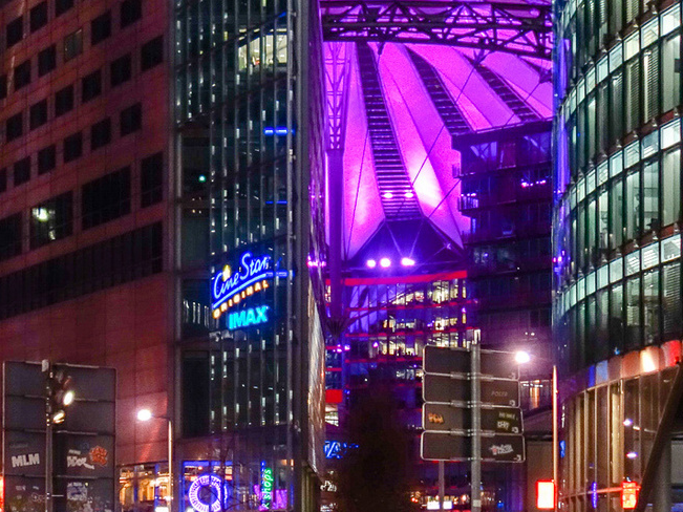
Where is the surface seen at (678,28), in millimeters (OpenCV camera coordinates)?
(11336, -7626, 54085)

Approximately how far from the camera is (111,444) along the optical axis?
121 feet

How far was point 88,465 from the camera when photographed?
36.4 m

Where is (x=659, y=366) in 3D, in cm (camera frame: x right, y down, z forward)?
(1079, 376, 5400)

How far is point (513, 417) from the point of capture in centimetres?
2767

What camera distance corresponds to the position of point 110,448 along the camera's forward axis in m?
36.8

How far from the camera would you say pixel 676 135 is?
177 feet

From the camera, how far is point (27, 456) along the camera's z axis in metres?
35.9

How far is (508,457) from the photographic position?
88.8 ft

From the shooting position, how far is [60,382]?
36052mm

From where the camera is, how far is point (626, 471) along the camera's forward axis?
56.3 metres

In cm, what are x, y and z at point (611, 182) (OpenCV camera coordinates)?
(992, -271, 5886)
